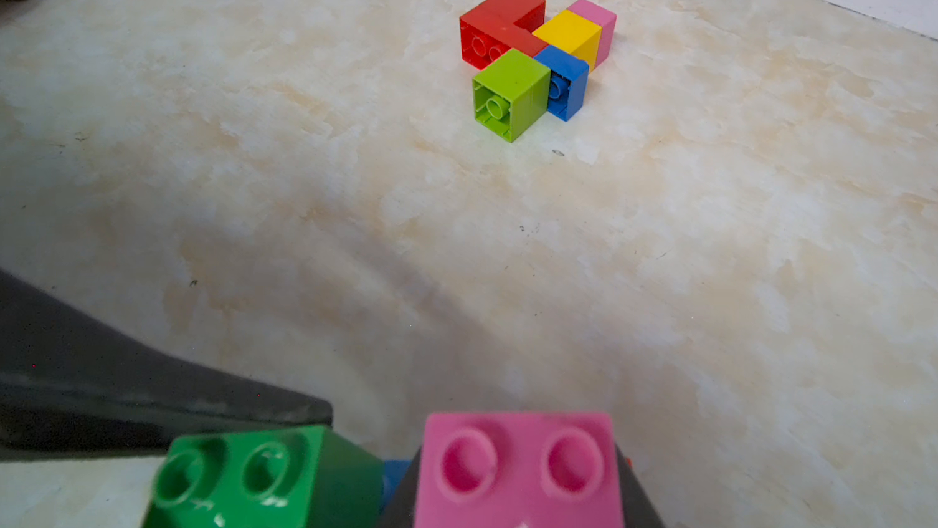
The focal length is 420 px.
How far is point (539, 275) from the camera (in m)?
0.218
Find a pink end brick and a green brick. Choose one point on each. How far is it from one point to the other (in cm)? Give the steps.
Pink end brick: pixel (519, 527), depth ≈ 6.2 cm
Green brick: pixel (511, 86), depth ≈ 24.9 cm
Offset in the image plane ≈ 11.9 cm
Depth offset = 24.9 - 6.2 = 18.7 cm
Distance = √(offset in the image plane² + depth offset²) = √(11.9² + 18.7²) = 22.2 cm
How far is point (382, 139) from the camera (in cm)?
26.6
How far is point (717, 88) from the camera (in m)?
0.303
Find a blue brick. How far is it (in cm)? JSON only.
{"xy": [569, 70], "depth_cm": 26.0}
